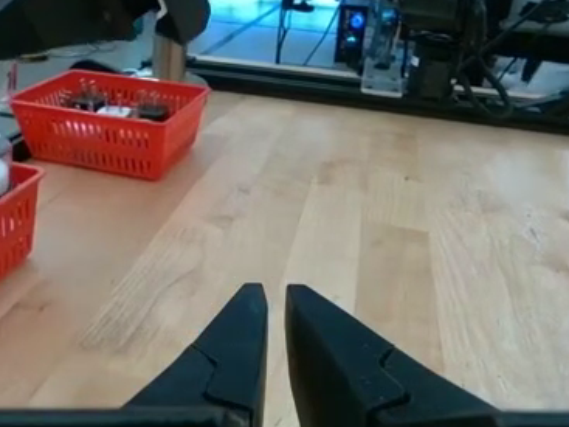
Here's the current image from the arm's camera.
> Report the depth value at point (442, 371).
26.6 cm
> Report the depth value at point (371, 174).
47.0 cm
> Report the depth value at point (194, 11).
21.7 cm
